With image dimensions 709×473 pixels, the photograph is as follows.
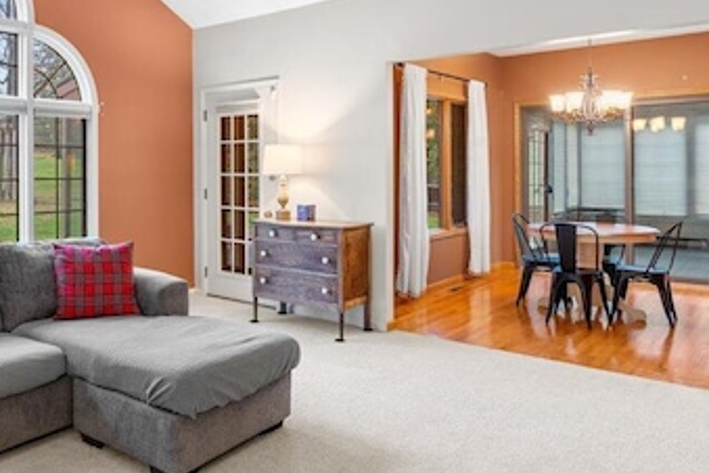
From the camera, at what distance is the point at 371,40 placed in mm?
5180

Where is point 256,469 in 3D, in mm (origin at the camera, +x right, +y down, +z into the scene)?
(-443, 1004, 2891)

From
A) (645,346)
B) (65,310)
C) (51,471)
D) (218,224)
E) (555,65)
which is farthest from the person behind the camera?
(555,65)

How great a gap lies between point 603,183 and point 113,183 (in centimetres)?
577

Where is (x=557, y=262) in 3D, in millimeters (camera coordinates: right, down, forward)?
(1690, 195, 6028)

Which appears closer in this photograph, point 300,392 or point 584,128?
point 300,392

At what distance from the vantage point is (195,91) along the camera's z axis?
627 centimetres

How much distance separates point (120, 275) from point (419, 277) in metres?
3.53

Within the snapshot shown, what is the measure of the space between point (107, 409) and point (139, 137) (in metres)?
3.42

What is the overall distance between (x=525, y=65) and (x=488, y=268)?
2560mm

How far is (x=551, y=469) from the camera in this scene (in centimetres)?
313

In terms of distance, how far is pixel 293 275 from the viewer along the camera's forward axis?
5.27 meters

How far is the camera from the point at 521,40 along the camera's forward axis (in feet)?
14.9

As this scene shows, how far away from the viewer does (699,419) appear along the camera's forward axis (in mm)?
3825

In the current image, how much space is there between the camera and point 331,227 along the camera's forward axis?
500 centimetres

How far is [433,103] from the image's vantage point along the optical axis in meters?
7.34

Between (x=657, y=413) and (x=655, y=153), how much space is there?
484 cm

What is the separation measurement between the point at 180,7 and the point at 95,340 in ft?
12.9

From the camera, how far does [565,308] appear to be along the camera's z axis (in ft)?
20.5

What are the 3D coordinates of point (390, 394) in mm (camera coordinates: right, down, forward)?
(175, 898, 3950)

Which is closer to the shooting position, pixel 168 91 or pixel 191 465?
pixel 191 465

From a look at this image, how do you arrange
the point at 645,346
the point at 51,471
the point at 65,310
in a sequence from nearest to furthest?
1. the point at 51,471
2. the point at 65,310
3. the point at 645,346

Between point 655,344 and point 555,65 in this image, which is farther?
point 555,65
